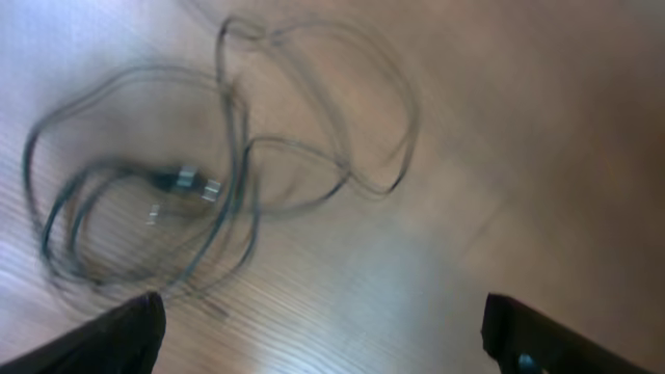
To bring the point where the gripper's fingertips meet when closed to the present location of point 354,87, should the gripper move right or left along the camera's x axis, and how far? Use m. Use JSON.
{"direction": "right", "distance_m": 0.027}

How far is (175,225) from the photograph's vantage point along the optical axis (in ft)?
1.071

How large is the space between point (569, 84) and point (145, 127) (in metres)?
0.483

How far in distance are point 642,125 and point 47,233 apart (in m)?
0.701

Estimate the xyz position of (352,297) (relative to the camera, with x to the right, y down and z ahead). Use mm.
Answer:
(26, 126, 379)

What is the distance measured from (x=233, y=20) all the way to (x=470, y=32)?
25.5 centimetres

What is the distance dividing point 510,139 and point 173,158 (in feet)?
1.234

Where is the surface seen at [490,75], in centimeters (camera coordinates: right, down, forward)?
(18.6, -12.7, 38.5)

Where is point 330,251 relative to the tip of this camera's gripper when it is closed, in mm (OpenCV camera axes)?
(2, 37, 272)

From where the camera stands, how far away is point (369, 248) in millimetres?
376

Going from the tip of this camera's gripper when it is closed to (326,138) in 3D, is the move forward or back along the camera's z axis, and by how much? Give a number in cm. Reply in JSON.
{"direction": "forward", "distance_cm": 25.6}

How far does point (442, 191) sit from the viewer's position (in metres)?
0.389

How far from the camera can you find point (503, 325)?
0.087 metres

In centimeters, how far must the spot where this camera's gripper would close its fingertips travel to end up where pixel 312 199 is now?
26.1

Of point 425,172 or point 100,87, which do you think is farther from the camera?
point 425,172

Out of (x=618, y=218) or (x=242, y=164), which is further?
(x=618, y=218)

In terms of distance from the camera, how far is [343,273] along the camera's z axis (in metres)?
0.373

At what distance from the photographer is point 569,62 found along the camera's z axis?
16.08 inches

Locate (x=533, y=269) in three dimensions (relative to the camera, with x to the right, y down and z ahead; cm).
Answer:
(26.4, 10.8, 43.3)

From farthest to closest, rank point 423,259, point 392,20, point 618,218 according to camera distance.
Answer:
point 618,218 → point 423,259 → point 392,20

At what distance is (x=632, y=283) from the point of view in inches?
18.77

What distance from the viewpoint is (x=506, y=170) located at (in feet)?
1.330

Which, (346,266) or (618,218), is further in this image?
(618,218)

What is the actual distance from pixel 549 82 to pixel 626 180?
0.607ft

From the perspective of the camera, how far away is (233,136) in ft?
1.080

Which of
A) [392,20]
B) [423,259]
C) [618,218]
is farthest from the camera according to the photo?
[618,218]

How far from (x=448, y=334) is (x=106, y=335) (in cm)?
42.4
